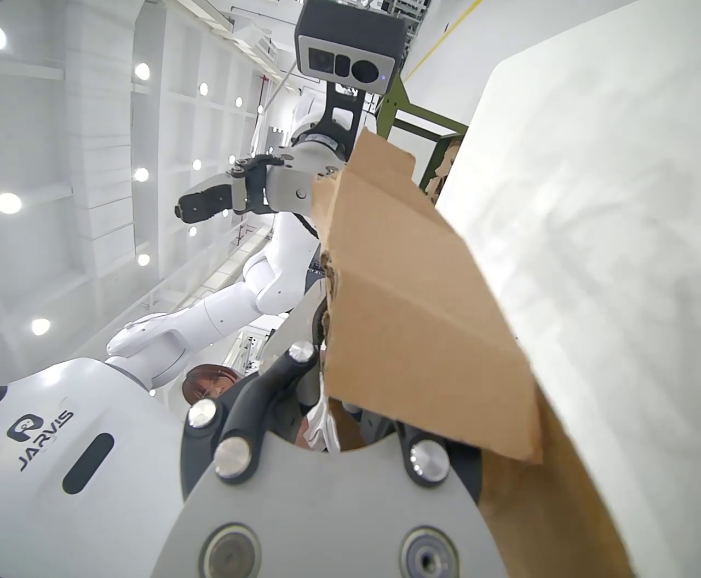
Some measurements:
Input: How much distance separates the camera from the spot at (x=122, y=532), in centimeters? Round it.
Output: Its depth is about 25 cm.
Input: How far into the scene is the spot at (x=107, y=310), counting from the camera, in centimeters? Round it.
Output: I'd estimate 377 cm.
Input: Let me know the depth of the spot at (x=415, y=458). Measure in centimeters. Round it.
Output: The spot at (x=415, y=458) sits about 6 cm away.
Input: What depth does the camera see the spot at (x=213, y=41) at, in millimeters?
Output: Around 4121 mm.
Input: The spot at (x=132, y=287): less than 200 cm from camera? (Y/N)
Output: N
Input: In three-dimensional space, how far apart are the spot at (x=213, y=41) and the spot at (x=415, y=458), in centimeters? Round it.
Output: ~611 cm
